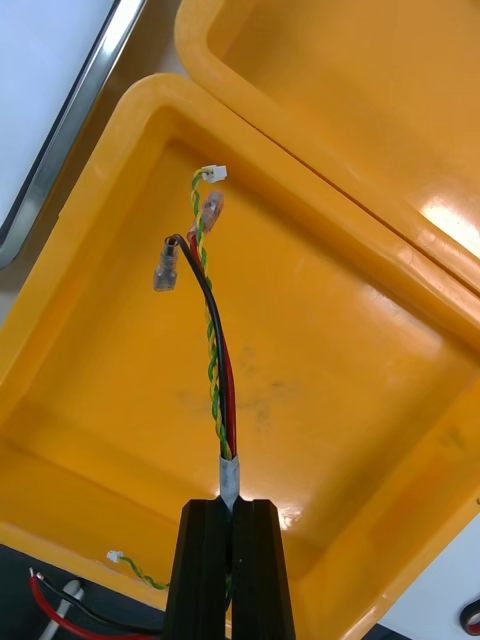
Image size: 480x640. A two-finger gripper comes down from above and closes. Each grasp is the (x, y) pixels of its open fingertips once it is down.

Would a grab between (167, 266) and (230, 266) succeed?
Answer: Yes

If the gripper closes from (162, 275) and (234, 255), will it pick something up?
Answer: Yes

